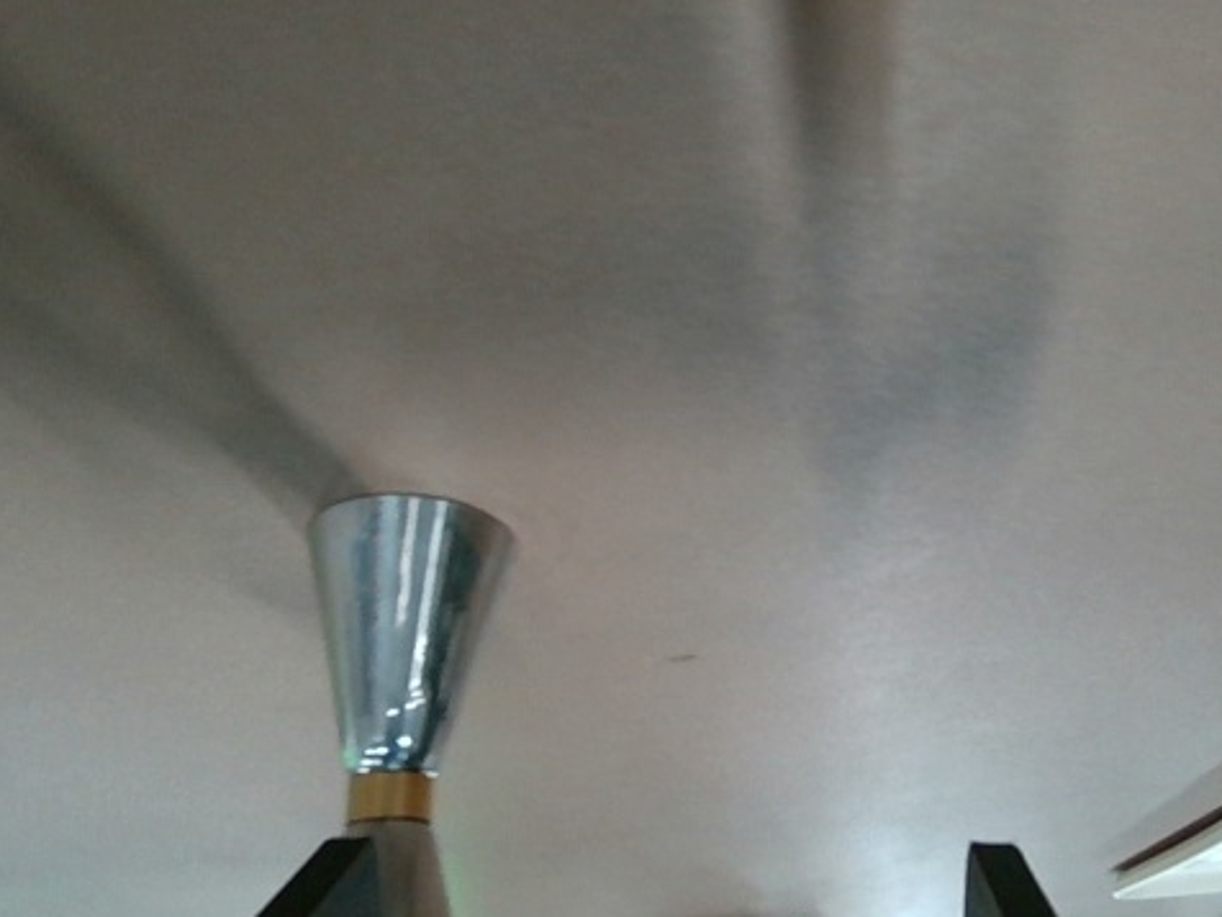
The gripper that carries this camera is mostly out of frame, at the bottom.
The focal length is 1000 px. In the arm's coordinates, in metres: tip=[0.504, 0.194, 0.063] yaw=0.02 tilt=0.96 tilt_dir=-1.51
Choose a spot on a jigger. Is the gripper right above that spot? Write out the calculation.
Jigger: at (409, 563)
Spot straight below the gripper: (653, 526)
Error right in the picture ≈ -0.045 m
Error up in the picture ≈ 0.014 m, ignoring height (the point only appears below the landing spot because of the viewpoint)
Picture right, in the arm's axes = (cos(yaw), sin(yaw)) = (cos(0.02), sin(0.02)) = (1.000, 0.020)
Picture up, in the arm's axes = (-sin(yaw), cos(yaw)) = (-0.020, 1.000)
Move = error right · picture right + error up · picture up = -0.045 · (1.000, 0.020) + 0.014 · (-0.020, 1.000) = (-0.045, 0.013) m
Goal = tip + move = (0.504, 0.194) + (-0.045, 0.013) = (0.459, 0.207) m
Length of the move = √((-0.045)² + 0.013²) = 0.047 m
Lined up (within 0.02 m)? 0.047 ≥ 0.02, so no
